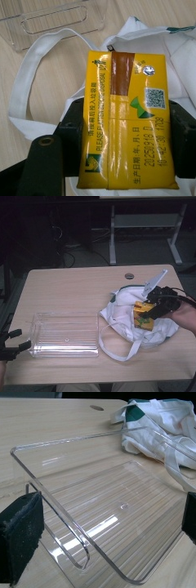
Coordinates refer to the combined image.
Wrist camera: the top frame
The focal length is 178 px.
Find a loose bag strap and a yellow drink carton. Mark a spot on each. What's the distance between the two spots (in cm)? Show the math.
Loose bag strap: at (24, 77), depth ≈ 25.9 cm
Yellow drink carton: at (128, 118), depth ≈ 8.1 cm
Offset in the image plane ≈ 13.5 cm
Depth offset = 25.9 - 8.1 = 17.8 cm
Total distance = √(offset in the image plane² + depth offset²) = √(13.5² + 17.8²) = 22.3 cm
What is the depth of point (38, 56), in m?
0.27
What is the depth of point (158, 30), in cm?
22.5
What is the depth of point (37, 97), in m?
0.26
